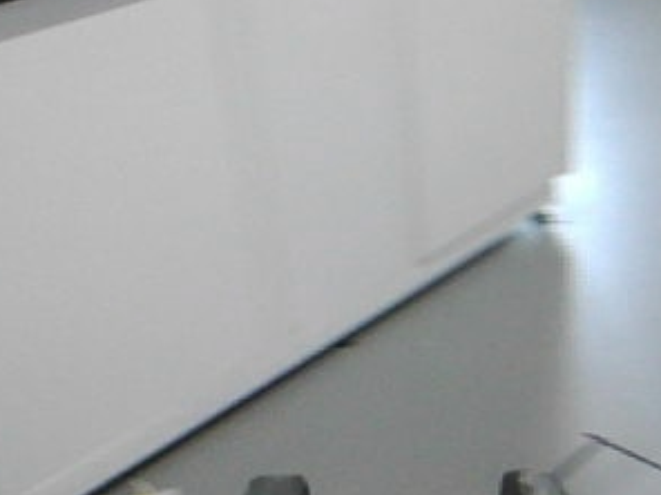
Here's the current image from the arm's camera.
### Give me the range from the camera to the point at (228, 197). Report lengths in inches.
65.4

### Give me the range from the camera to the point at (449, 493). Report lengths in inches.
63.6

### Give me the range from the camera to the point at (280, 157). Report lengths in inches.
67.6

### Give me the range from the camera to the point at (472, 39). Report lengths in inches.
77.5

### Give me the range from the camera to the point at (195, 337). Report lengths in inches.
66.8

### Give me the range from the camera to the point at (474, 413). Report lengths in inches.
70.1

